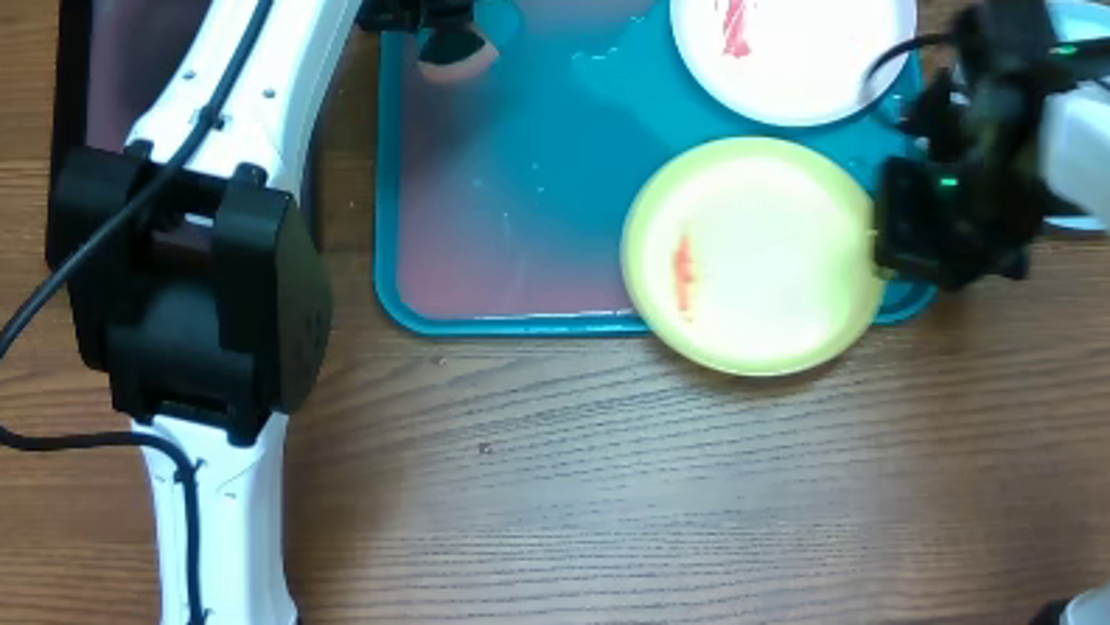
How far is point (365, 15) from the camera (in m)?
0.765
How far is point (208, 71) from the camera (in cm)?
52.4
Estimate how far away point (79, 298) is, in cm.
52.4
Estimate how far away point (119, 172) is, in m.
0.498
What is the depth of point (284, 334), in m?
0.520
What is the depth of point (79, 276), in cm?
51.7
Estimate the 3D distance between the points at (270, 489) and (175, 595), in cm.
7.1
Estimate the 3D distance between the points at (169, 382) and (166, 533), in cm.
10.3
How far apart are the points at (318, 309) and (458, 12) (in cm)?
27.6
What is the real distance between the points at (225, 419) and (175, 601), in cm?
14.2
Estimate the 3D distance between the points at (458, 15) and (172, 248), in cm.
27.8
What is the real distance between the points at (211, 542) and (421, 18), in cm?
32.8
